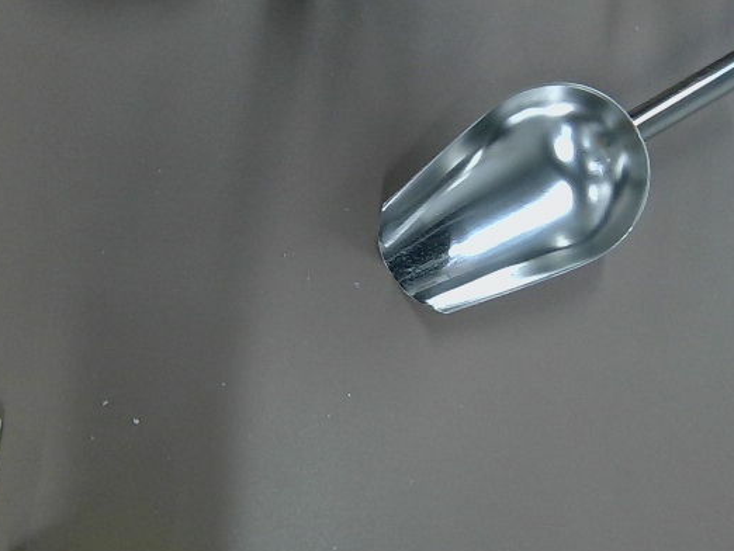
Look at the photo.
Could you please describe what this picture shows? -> A shiny metal scoop rests on a plain grey-brown surface scattered with a few small pale specks.
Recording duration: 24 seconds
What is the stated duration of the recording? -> 24 seconds
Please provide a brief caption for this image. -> Shiny metal scoop on a grey-brown surface
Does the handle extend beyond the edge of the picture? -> Yes, it does.
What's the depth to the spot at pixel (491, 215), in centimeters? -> 35.5
